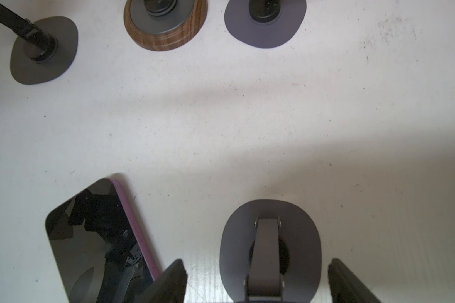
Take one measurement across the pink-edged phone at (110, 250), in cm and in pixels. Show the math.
Physical size ~ 7.6 cm
Edge pixels: (60, 272), (143, 236)
Size in pixels = sqrt((143 - 60)**2 + (272 - 236)**2) = 90 px
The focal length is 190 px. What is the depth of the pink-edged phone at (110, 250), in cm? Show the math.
Depth = focal length * physical size / size in pixels = 190 * 7.6 / 90 = 16.0 cm
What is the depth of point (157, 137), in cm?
18.8
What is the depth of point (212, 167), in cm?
17.6
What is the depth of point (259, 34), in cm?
20.1
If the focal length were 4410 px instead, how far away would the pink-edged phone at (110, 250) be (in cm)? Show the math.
Depth = focal length * physical size / size in pixels = 4410 * 7.6 / 90 = 372.4 cm
